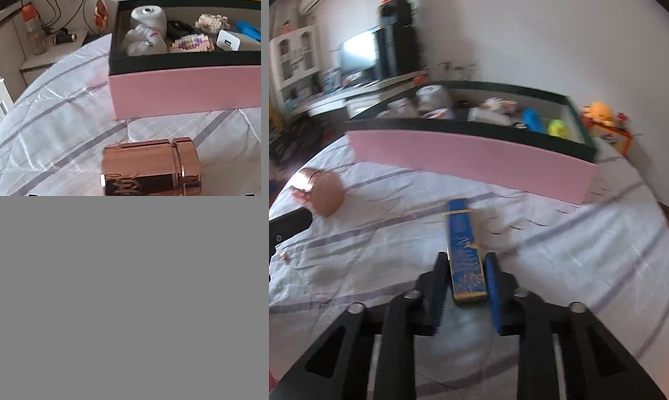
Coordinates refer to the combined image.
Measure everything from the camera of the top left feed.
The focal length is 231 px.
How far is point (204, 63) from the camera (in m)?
0.170
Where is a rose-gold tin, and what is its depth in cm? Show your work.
Pixel: (151, 179)
Edge pixels: (101, 184), (200, 171)
Apparent size = √((200 - 101)² + (184 - 171)²) = 100 px
Physical size ≈ 5.0 cm
Depth = focal length × physical size / apparent size = 231 × 5.0 / 100 = 11.6 cm
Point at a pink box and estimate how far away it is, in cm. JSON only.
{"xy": [227, 87], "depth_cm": 18.3}
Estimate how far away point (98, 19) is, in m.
1.078
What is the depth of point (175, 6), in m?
0.332
